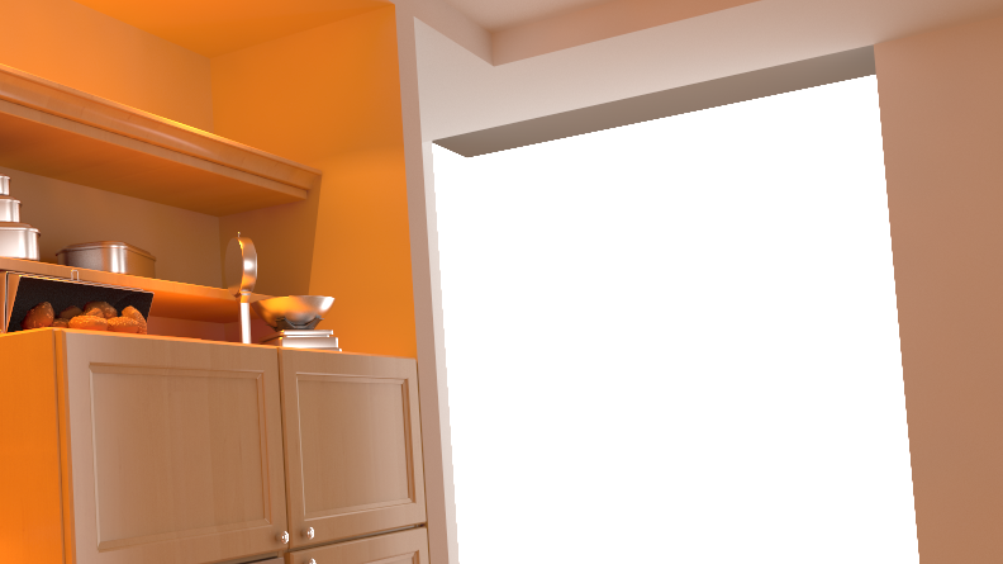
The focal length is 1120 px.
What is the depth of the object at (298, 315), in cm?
261.8
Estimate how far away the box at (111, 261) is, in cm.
255.0
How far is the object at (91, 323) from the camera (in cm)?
203.2
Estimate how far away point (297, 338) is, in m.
2.59
